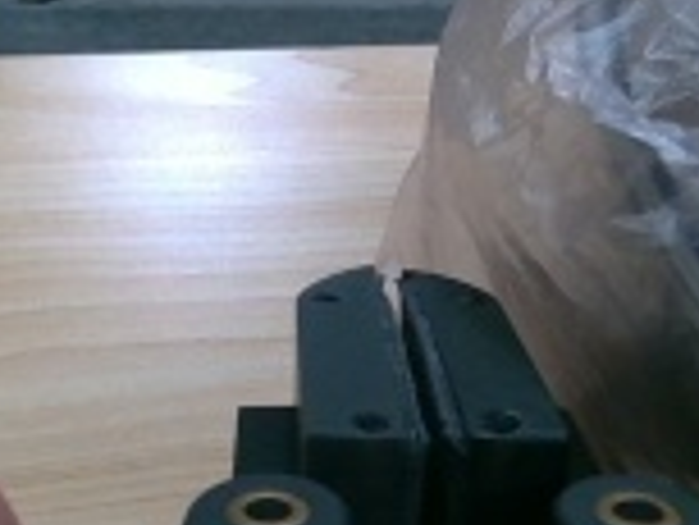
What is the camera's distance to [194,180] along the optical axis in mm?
309

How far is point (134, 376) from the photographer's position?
0.822ft

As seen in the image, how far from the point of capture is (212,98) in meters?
0.342

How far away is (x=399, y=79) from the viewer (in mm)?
370

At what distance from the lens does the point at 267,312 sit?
0.274 meters

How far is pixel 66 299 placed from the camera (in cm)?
26.5

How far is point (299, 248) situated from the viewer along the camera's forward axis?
296 millimetres

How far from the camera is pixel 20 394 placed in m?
0.240

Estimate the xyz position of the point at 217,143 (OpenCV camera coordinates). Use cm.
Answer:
(-4.4, -3.9, 32.5)

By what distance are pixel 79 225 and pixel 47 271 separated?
0.021m

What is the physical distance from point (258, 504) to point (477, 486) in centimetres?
1.8

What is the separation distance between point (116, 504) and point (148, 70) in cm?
17.5

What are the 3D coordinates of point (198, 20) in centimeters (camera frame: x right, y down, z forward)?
(-24.0, -38.2, 157.4)

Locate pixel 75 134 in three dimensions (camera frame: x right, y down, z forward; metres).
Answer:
(-0.088, -0.041, 0.315)

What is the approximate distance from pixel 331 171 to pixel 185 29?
1297 mm

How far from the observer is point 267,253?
29.1 cm
